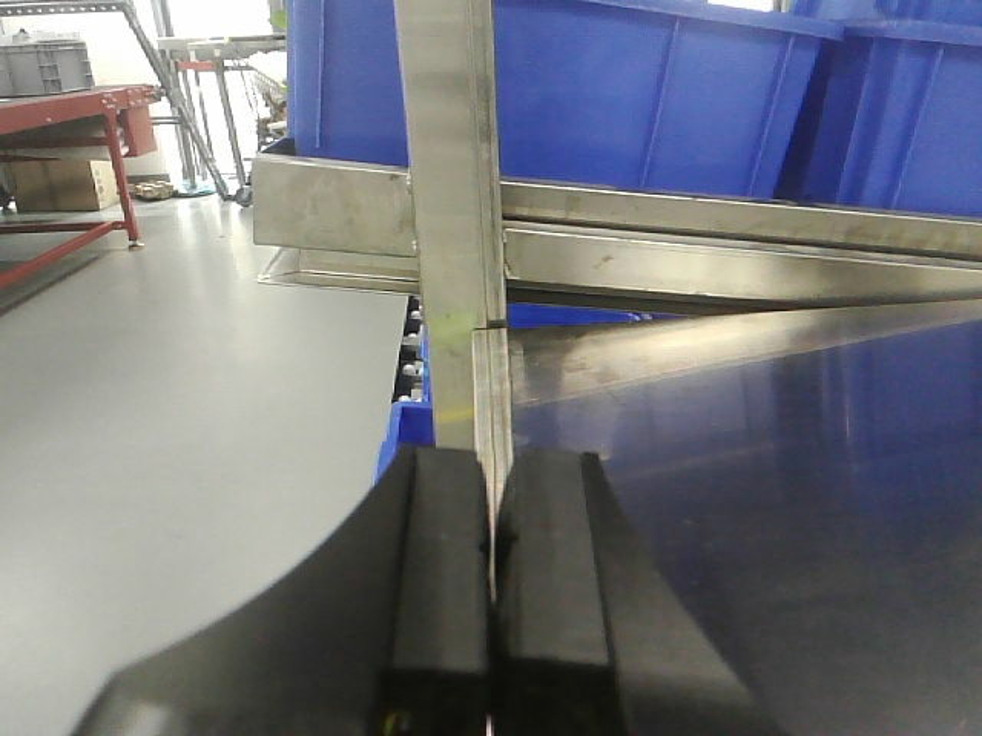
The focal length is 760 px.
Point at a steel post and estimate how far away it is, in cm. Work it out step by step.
Position in the image: (445, 198)
Edge pixels: (415, 225), (501, 220)
Apparent size = √((501 - 415)² + (225 - 220)²) = 86 px
Physical size ≈ 6.2 cm
Depth = focal length × physical size / apparent size = 760 × 6.2 / 86 = 54.8 cm
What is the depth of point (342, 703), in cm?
6.1
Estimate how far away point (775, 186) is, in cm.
68.7
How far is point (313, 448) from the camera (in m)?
1.856
